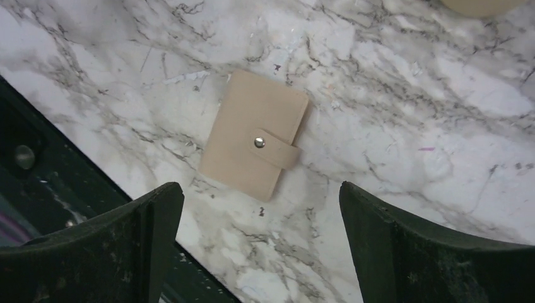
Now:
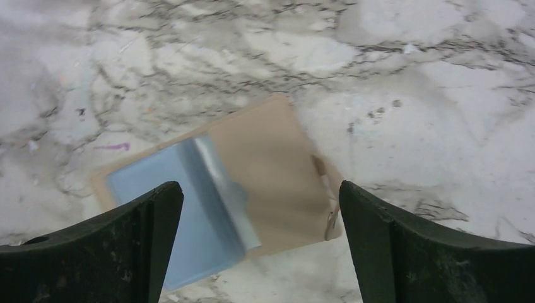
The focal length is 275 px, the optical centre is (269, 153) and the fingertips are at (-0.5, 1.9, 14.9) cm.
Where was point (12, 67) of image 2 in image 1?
[244, 17]
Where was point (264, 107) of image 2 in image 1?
[425, 121]
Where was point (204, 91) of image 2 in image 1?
[381, 89]
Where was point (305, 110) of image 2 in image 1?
[458, 137]
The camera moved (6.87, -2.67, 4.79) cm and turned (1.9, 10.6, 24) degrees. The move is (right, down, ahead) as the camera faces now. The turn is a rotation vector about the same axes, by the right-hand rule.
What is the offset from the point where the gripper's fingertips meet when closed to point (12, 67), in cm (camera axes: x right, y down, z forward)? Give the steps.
Same point in image 1: (244, 17)
Lens distortion: small
Corrected for the turn = (244, 17) rotated by (-1.9, -10.6, -24) degrees = (139, 54)
Disparity in x = 139 − 12 = 127 px
Pixels from centre = 139 − 269 = -130 px
Depth = (focal length × move right − pixels from centre × move ahead) / disparity = (275 × 6.87 − (-130) × 4.79) / 127 = (1889.25 − (-622.7)) / 127 = 2511.95 / 127 = 19.8 cm
Right of the camera ≈ -18.8 cm
Down from the camera ≈ -6.2 cm
Offset = (right, down, depth) − fingertips = (-18.8, -6.2, 19.8) − (-0.5, 1.9, 14.9) = (-18.3, -8.1, 4.9) cm
Is that point where the fingertips would close? no
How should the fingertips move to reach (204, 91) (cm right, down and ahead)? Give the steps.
Same point in image 1: (381, 89)
Lens distortion: small
Corrected for the turn = (381, 89) rotated by (-1.9, -10.6, -24) degrees = (295, 73)
Disparity in x = 295 − 204 = 91 px
Pixels from centre = 295 − 269 = 26 px
Depth = (focal length × move right − pixels from centre × move ahead) / disparity = (275 × 6.87 − 26 × 4.79) / 91 = (1889.25 − 124.54) / 91 = 1764.71 / 91 = 19.4 cm
Right of the camera = (x − centre x) × depth / focal length = (204 − 269) × 19.4 / 275 = -4.6 cm
Down from the camera = (y − centre y) × depth / focal length = (91 − 153) × 19.4 / 275 = -4.4 cm
Offset = (right, down, depth) − fingertips = (-4.6, -4.4, 19.4) − (-0.5, 1.9, 14.9) = (-4.1, -6.3, 4.5) cm
Is that point where the fingertips would close? no
